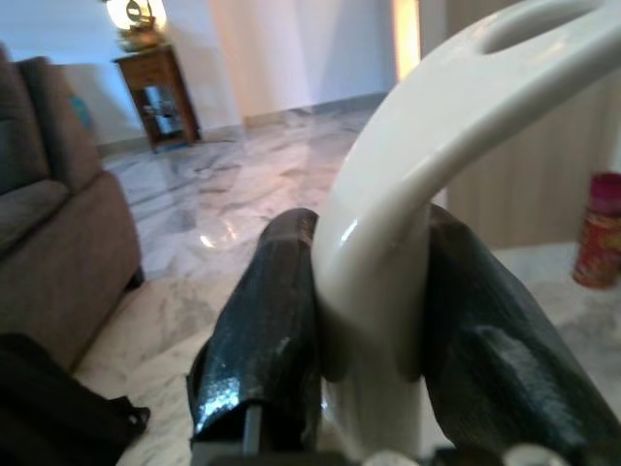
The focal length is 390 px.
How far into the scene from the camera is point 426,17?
1159mm

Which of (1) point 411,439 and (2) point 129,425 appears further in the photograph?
(2) point 129,425

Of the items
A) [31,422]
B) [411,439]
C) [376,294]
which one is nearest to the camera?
[376,294]

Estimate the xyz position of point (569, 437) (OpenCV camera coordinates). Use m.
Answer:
(0.047, 0.039, 0.073)

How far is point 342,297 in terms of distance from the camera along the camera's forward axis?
0.209ft

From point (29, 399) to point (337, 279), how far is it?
105.0cm

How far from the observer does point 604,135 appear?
100.8 centimetres

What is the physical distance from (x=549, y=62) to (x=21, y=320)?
3.710 feet

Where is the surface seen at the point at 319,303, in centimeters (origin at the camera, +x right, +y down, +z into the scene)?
(0.1, 1.3, 6.8)

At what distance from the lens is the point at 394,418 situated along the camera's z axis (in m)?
0.080

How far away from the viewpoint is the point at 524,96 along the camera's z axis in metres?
0.081

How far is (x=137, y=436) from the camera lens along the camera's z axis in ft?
3.171

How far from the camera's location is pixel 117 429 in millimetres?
934

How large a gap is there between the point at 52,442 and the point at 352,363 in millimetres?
1060

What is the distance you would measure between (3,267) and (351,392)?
3.505 ft

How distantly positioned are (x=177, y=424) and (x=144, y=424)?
0.088 m

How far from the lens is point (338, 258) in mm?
62

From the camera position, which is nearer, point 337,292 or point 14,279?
point 337,292

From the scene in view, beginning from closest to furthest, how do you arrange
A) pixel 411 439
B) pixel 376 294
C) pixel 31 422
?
pixel 376 294
pixel 411 439
pixel 31 422

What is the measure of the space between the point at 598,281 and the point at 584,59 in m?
1.198

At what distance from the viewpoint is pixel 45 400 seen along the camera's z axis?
0.859 meters

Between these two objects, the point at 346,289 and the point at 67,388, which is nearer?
the point at 346,289

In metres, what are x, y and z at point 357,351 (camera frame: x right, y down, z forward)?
(0.008, 0.022, 0.068)
